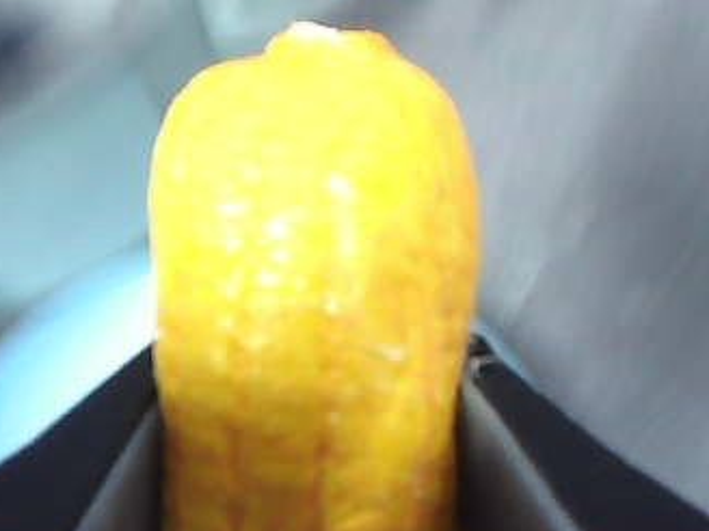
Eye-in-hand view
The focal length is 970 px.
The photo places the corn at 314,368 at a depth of 9.3 centimetres.
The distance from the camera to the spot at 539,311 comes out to 33.6 centimetres.
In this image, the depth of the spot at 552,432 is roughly 10.4 centimetres.
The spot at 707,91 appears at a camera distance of 35.2 centimetres.
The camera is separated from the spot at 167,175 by 10.2 centimetres.
